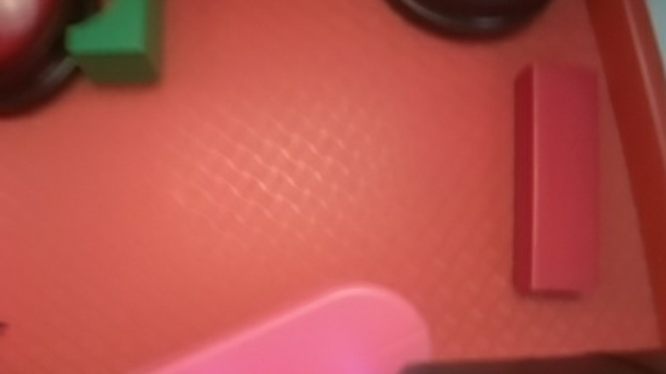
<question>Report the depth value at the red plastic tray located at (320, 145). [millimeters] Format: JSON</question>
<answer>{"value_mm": 226}</answer>
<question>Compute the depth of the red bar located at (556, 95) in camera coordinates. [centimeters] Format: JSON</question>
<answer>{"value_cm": 21.3}</answer>
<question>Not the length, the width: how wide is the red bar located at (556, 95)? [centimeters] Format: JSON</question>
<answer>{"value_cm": 3.2}</answer>
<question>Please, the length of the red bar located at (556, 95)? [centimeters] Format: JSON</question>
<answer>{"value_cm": 9.2}</answer>
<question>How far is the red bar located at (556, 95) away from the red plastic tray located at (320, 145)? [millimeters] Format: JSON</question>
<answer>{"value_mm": 97}</answer>
